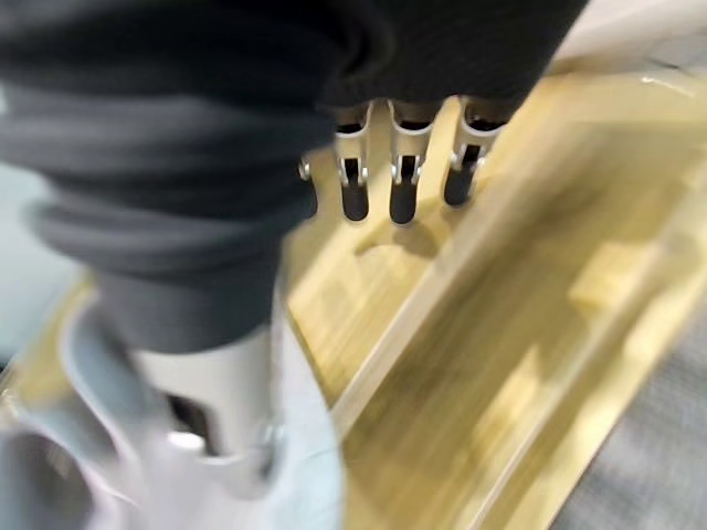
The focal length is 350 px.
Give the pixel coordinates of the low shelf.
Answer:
(530, 332)

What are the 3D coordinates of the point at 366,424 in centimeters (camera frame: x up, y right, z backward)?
(-5.6, 1.1, -13.5)

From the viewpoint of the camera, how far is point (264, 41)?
4.0 centimetres

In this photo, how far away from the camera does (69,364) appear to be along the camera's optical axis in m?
0.131

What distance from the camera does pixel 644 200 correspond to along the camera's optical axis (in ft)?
0.383

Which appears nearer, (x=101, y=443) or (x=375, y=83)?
(x=375, y=83)

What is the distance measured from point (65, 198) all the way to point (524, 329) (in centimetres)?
12.8

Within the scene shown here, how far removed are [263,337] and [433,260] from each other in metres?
0.101

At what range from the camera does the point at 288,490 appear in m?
0.125

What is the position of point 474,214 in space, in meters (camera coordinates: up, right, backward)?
(0.028, 0.059, -0.150)

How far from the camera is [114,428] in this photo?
133mm

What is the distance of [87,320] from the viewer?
137mm

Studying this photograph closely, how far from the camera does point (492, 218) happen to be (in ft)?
0.474

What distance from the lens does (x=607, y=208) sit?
12.2cm

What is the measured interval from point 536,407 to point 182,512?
0.136m

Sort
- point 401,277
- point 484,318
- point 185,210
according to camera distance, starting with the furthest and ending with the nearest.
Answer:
point 401,277 > point 484,318 > point 185,210

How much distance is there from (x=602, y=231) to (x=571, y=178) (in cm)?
2.6
